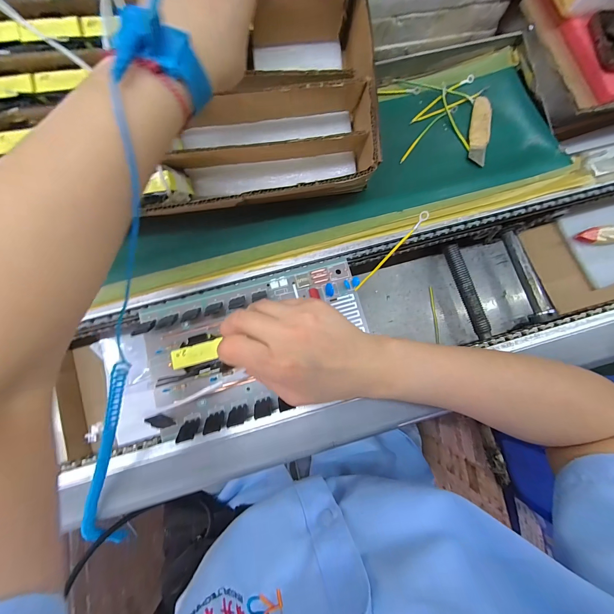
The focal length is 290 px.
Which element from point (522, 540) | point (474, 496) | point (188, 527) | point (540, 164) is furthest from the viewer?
point (474, 496)

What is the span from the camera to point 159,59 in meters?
0.147

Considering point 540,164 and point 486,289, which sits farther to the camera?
point 486,289

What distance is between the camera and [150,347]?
0.954 feet

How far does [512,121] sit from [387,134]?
5.84 inches

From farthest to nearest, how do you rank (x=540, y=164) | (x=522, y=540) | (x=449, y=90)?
(x=449, y=90) → (x=540, y=164) → (x=522, y=540)

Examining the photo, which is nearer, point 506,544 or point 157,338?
point 506,544

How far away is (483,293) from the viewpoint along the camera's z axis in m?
0.426

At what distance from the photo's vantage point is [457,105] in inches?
13.76

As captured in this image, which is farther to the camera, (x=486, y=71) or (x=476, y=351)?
(x=486, y=71)

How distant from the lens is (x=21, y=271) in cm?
11.8

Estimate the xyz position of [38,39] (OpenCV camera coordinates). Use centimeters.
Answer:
(-21.4, -21.3, 22.9)

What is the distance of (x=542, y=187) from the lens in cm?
32.4

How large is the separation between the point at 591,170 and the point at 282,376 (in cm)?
41.9

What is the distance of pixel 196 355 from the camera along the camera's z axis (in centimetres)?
23.9

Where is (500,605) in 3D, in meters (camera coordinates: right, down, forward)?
(0.107, 0.165, 0.159)

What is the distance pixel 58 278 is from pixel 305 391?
15.5cm

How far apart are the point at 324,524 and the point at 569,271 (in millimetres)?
493

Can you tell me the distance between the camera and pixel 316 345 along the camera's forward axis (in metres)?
0.202

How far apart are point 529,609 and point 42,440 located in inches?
10.41

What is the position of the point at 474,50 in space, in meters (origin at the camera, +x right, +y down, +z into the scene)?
(0.209, -0.321, 0.359)

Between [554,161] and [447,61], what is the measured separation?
17.8cm

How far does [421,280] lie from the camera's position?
16.53 inches
